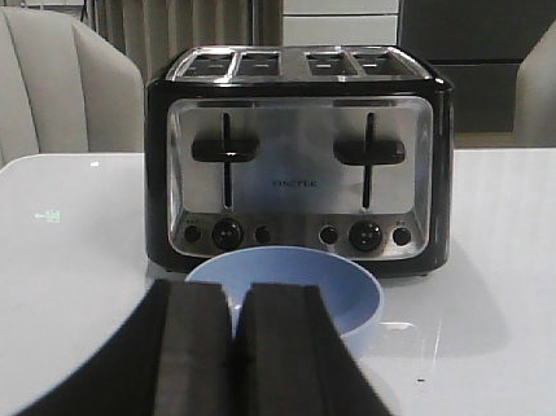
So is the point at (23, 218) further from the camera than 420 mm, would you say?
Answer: yes
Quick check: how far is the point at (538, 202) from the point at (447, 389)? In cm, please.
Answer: Somewhere around 40 cm.
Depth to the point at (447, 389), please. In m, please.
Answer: I'd say 0.43 m.
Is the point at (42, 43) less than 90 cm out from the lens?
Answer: no
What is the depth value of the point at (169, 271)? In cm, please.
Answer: 57 cm, roughly.
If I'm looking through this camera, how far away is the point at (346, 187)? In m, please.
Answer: Roughly 0.53 m from the viewpoint.
